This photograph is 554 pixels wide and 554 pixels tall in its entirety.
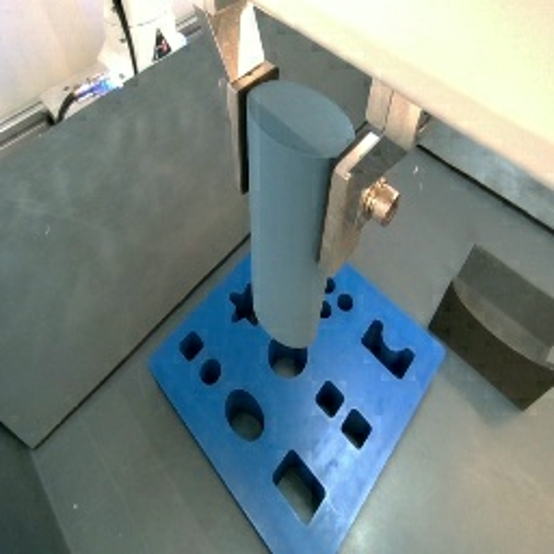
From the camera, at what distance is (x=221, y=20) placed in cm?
12.4

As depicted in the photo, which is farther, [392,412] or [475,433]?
[475,433]

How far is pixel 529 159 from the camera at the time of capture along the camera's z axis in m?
0.065

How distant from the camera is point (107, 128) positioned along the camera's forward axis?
1.294 feet

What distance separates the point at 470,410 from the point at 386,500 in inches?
5.13

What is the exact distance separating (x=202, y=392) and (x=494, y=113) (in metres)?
0.324

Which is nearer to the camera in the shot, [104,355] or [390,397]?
[390,397]

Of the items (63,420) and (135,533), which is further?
(63,420)

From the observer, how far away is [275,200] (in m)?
0.134

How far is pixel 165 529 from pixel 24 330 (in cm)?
21.5

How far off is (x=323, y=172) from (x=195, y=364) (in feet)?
0.910

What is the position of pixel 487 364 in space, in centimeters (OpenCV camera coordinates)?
(25.0, 7.3, 38.5)

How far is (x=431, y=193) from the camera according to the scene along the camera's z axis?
0.541m

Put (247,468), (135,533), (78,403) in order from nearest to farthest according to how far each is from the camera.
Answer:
(247,468), (135,533), (78,403)

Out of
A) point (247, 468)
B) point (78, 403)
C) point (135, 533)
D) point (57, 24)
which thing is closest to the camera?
point (247, 468)

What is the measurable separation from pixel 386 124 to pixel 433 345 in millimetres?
306

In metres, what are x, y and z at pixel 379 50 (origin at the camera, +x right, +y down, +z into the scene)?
(0.024, -0.038, 0.075)

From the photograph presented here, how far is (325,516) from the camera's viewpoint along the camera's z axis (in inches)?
11.55

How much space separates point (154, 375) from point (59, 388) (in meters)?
0.118

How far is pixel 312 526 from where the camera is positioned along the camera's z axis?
290 millimetres

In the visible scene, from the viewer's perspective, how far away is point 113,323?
0.408 metres

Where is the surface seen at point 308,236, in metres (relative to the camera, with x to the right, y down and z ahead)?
(0.016, -0.013, 0.141)

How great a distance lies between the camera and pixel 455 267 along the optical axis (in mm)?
474
